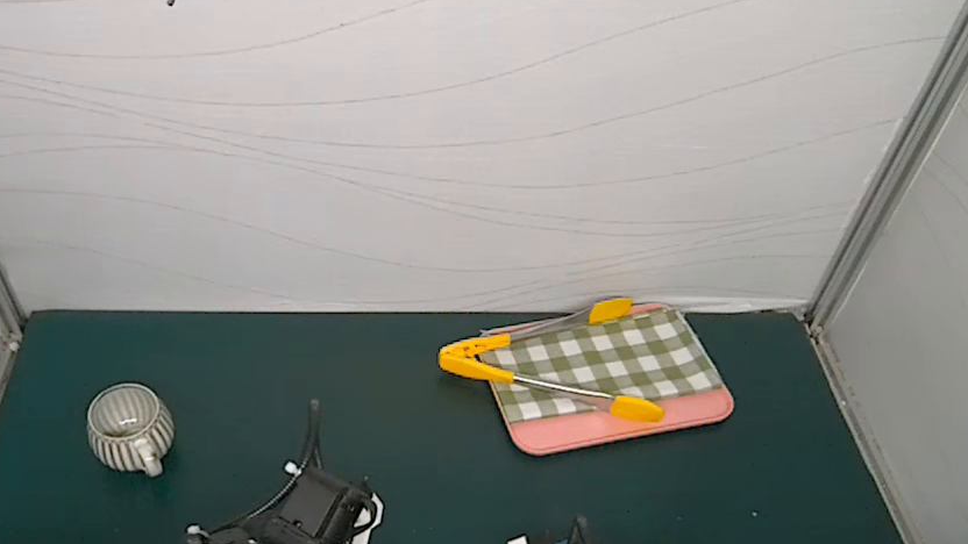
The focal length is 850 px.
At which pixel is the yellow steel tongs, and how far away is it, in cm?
(458, 357), 115.1 cm
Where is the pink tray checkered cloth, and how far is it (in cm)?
(575, 383), 115.4 cm
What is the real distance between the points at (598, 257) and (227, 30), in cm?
57.7
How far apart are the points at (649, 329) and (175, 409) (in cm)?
67.0
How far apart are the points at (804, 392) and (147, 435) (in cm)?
87.4
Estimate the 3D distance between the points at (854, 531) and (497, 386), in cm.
46.8
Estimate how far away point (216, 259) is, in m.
1.183
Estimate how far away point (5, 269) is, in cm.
118.9
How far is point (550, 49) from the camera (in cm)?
96.4
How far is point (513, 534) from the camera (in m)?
0.889
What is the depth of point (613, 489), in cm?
106.2
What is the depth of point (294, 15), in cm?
93.0
